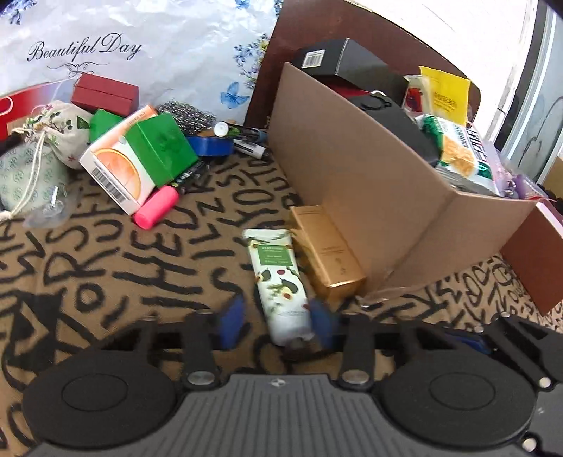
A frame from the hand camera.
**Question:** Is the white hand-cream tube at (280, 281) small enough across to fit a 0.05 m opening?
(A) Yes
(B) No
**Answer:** A

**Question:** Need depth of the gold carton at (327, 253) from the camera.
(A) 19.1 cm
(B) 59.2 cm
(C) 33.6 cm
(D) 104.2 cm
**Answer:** A

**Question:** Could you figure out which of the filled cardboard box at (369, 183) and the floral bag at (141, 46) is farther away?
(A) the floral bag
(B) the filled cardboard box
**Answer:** A

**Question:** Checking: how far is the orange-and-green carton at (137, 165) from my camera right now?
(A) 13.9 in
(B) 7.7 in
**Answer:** B

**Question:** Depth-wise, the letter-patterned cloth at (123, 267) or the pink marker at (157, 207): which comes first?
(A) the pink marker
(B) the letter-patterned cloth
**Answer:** B

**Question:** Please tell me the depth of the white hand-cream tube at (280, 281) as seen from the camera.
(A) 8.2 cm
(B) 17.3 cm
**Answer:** B

